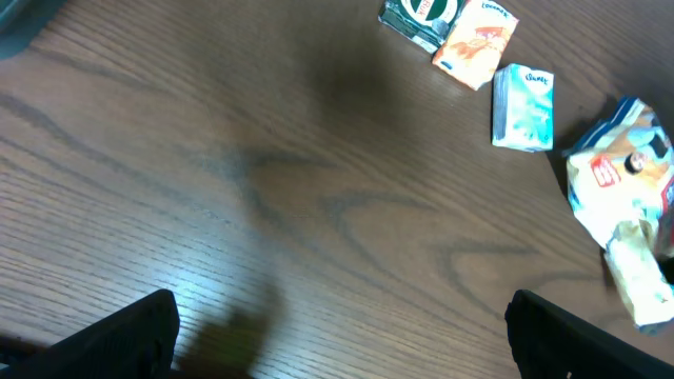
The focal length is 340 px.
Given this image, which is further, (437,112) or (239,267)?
(437,112)

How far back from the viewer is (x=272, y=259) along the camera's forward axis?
27.0 cm

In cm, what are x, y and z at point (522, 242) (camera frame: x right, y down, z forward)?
(18.0, 5.1, 33.2)

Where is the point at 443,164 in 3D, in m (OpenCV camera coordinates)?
(0.096, -0.024, 0.315)

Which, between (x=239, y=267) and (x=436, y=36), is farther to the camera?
(x=436, y=36)

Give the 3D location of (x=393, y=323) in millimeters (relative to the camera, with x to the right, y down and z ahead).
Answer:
(47, 114, 293)

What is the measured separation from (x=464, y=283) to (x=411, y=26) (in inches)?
9.24

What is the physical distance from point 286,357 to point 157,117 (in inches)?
8.27

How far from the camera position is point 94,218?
240mm

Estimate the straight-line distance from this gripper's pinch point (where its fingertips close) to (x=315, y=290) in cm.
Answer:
18.9

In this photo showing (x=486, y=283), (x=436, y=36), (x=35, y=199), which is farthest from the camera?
(x=486, y=283)

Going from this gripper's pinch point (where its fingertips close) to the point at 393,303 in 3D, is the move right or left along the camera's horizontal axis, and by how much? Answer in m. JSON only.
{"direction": "right", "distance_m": 0.048}

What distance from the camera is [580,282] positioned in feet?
1.14

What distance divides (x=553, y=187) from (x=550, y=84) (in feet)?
0.34

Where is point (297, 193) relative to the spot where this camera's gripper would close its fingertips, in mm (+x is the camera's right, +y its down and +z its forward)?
(-33, -32, 184)

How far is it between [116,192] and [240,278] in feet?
0.36

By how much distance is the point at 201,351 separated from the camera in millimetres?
253

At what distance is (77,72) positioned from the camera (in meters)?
0.24

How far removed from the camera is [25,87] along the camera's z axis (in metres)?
0.23

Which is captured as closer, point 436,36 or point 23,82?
point 23,82

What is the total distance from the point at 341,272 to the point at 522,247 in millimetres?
184

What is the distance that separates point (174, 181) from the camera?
0.26 meters

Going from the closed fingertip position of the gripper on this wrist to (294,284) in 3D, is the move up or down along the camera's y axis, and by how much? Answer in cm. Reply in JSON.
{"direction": "down", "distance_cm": 4.2}

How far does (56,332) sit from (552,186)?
1.435ft

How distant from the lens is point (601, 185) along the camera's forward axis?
1.068 feet

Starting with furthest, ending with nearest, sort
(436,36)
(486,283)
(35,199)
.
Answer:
(486,283) → (436,36) → (35,199)

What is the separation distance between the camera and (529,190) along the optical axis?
0.34 m
